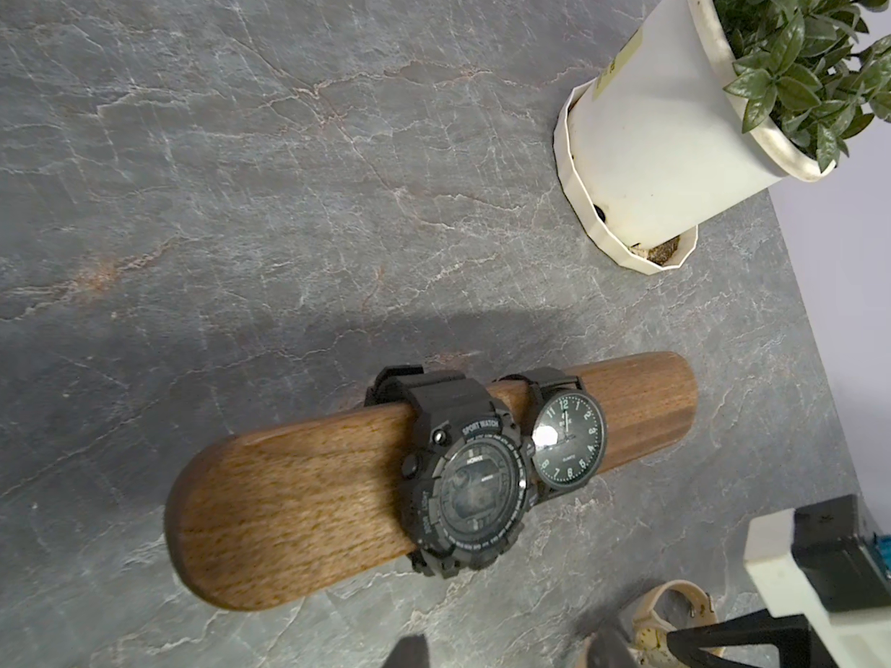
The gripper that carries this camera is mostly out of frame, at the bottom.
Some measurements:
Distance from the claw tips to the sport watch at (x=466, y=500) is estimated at 7.4 cm.
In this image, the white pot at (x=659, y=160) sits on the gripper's right.
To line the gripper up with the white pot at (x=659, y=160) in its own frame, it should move 11.0 cm to the right and 6.7 cm up.
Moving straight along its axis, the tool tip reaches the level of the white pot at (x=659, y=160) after 30.1 cm.
